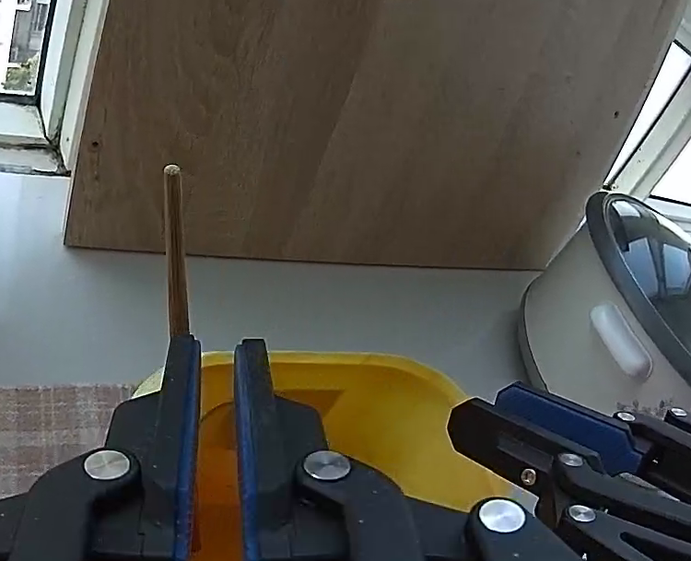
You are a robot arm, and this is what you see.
1. Measure how far the spot at pixel (620, 260) and the spot at pixel (229, 46) are from each other. (Unit: inches)
approx. 12.8 inches
2. Which is farther out, the spot at pixel (229, 46) or the spot at pixel (291, 278)?
the spot at pixel (291, 278)
3. So how much further back is the spot at pixel (41, 283) than the spot at pixel (564, 424), then? (Unit: inches)
approx. 6.3 inches
